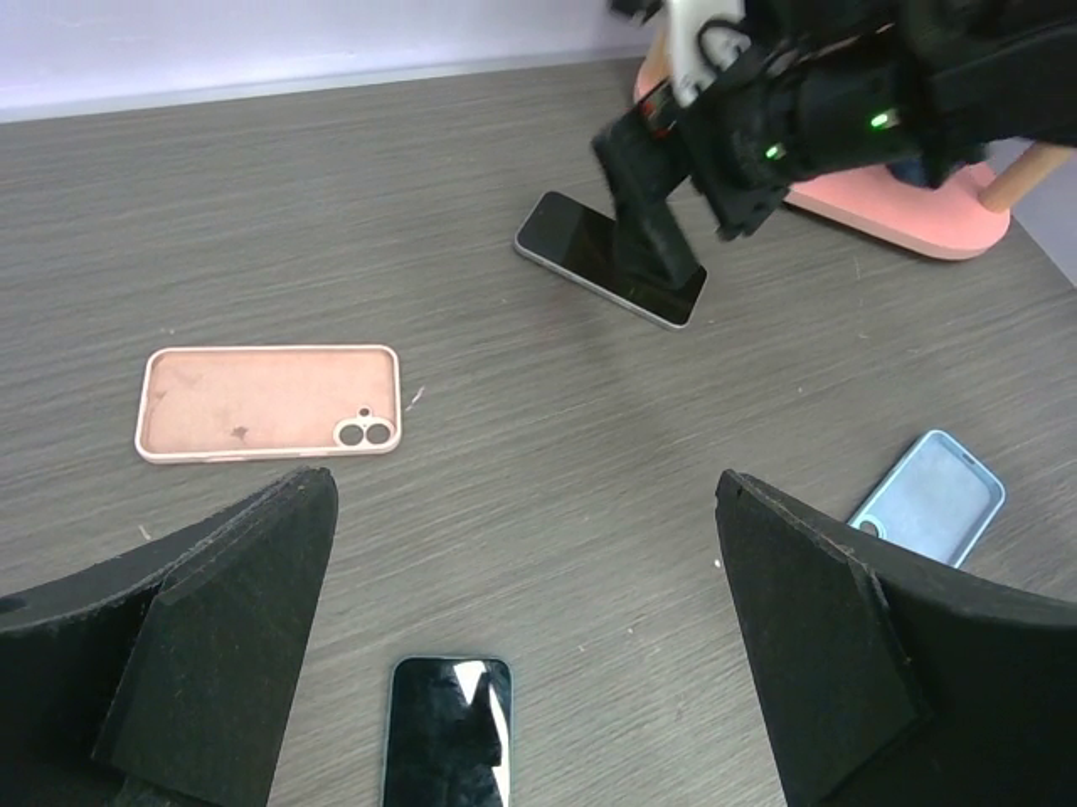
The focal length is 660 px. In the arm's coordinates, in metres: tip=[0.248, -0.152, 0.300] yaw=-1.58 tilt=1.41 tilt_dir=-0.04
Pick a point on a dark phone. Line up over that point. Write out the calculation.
Dark phone: at (450, 705)
Where the gripper would land: (445, 674)
Error right in the picture ≈ 0.003 m
Error up in the picture ≈ -0.016 m
Picture right, in the arm's axes = (cos(yaw), sin(yaw)) = (cos(-1.58), sin(-1.58)) = (-0.009, -1.000)
Picture up, in the arm's axes = (-sin(yaw), cos(yaw)) = (1.000, -0.009)
Move = error right × picture right + error up × picture up = 0.003 × (-0.009, -1.000) + (-0.016) × (1.000, -0.009) = (-0.016, -0.003) m
New position = tip + move = (0.248, -0.152) + (-0.016, -0.003) = (0.232, -0.155) m
Distance to move = √((-0.016)² + (-0.003)²) = 0.016 m
Lined up before the move (within 0.02 m)? 0.016 < 0.02, so yes
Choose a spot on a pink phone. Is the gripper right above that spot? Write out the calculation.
Pink phone: at (219, 404)
Where the gripper would land: (445, 674)
Error right in the picture ≈ -0.160 m
Error up in the picture ≈ 0.165 m
Picture right, in the arm's axes = (cos(yaw), sin(yaw)) = (cos(-1.58), sin(-1.58)) = (-0.009, -1.000)
Picture up, in the arm's axes = (-sin(yaw), cos(yaw)) = (1.000, -0.009)
Move = error right × picture right + error up × picture up = -0.160 × (-0.009, -1.000) + 0.165 × (1.000, -0.009) = (0.166, 0.159) m
New position = tip + move = (0.248, -0.152) + (0.166, 0.159) = (0.414, 0.007) m
Distance to move = √(0.166² + 0.159²) = 0.230 m
Lined up (within 0.02 m)? 0.230 ≥ 0.02, so no
